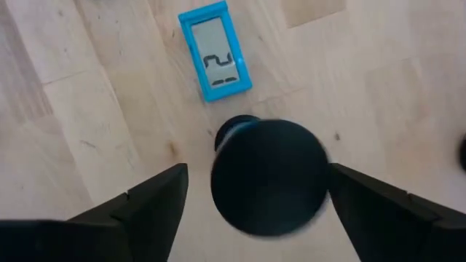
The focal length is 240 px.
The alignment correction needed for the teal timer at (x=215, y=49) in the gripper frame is 2.4 cm to the left and 5.2 cm up.
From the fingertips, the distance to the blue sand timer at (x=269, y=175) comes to 2.0 cm.
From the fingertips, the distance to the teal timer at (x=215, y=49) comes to 10.0 cm.
